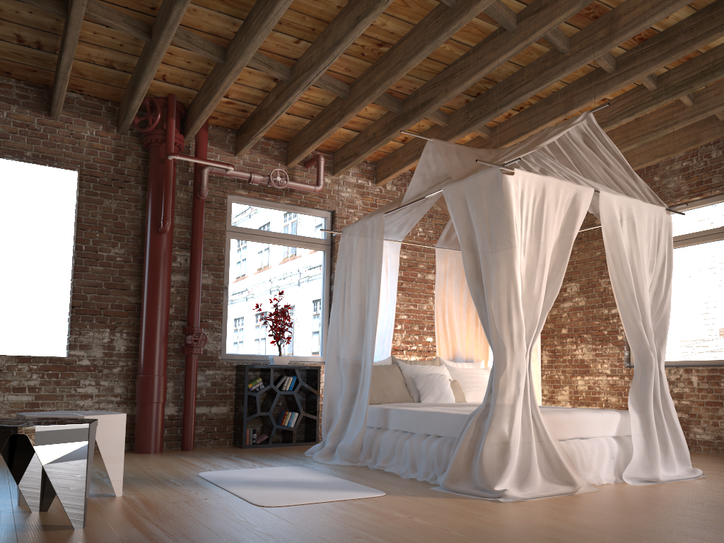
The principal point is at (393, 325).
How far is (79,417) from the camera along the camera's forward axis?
347 centimetres

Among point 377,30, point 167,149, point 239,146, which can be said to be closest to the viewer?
point 377,30

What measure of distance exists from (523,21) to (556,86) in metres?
1.30

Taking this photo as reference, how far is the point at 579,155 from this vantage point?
16.2 feet

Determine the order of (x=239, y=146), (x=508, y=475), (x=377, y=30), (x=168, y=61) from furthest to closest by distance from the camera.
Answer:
(x=239, y=146) > (x=168, y=61) > (x=377, y=30) > (x=508, y=475)

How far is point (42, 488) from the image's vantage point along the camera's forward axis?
129 inches

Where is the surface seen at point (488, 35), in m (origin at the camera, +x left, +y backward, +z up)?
(-0.76, -5.08, 2.36)

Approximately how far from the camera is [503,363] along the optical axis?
400 cm

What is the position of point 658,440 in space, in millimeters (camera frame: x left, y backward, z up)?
(-1996, -4680, -861)

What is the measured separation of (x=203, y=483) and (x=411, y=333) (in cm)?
406

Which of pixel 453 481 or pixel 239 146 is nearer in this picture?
pixel 453 481

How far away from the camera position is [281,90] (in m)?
5.67

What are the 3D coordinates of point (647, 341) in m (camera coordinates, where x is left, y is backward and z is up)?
(-1.93, -4.71, -0.12)

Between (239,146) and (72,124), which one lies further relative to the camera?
(239,146)

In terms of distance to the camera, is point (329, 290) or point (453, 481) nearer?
point (453, 481)

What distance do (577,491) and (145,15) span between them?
15.4 ft

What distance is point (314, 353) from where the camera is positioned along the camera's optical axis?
283 inches

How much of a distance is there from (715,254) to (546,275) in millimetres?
3399

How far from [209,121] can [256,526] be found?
4857mm

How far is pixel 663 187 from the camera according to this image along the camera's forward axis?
23.0ft

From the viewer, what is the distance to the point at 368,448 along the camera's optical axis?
5.12m

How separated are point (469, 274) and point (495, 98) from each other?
2.41 meters

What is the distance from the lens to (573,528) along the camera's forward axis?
119 inches
